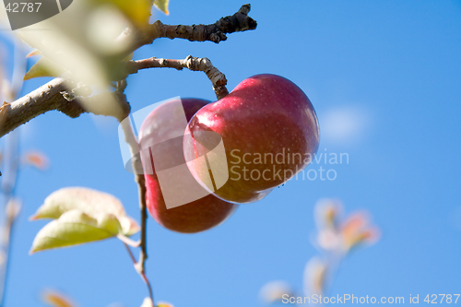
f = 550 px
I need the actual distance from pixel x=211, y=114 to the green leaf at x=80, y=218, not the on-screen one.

approximately 10.5 centimeters

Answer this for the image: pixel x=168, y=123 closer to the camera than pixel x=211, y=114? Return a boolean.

false

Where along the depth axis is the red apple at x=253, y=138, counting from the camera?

approximately 28.7 centimeters

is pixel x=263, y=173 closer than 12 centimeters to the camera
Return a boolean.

false

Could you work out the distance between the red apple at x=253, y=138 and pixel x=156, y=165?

approximately 10.2 centimeters

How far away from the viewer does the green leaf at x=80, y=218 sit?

approximately 32.9 centimeters

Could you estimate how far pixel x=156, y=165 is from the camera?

approximately 36.7 centimeters

